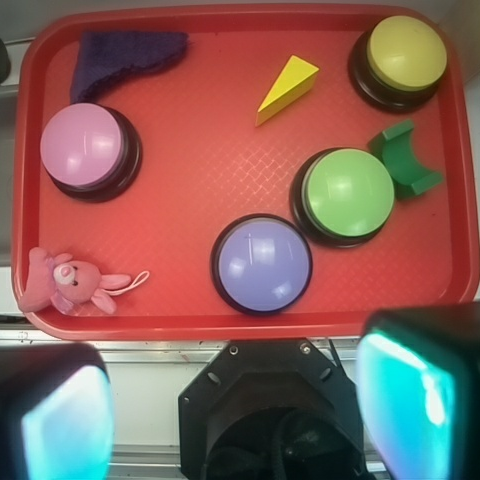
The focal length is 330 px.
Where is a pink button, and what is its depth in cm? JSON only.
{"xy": [86, 148], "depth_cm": 26.5}
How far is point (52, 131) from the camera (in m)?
0.268
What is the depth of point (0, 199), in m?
0.298
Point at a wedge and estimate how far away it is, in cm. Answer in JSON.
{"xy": [288, 88], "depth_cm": 27.7}
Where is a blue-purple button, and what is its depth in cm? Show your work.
Pixel: (262, 263)
Edge pixels: (210, 264), (311, 264)
Size in pixels = 311 - 210 = 101 px
Real size: about 8.1 cm
Distance from the camera = focal length * real size / size in pixels = 330 * 8.1 / 101 = 26.5 cm
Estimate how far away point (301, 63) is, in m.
0.276
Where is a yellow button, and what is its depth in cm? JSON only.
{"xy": [404, 58], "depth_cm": 26.9}
